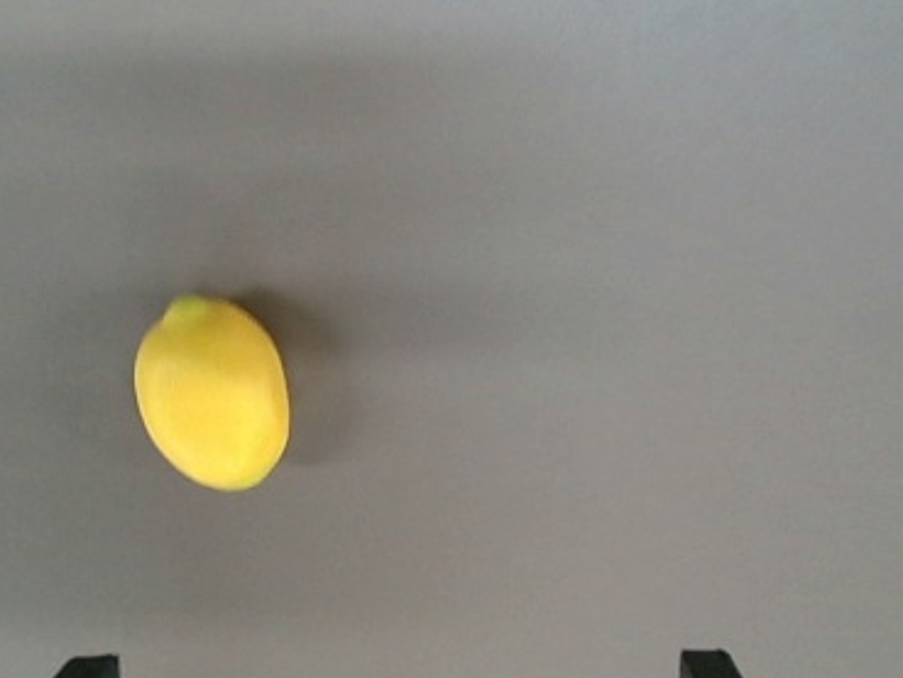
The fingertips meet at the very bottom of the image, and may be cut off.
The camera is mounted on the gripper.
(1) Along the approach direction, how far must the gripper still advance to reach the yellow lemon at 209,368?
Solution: 24.3 centimeters
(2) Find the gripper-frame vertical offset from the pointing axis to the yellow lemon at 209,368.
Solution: 1.3 centimeters up
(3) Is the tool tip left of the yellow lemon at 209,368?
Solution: Nope
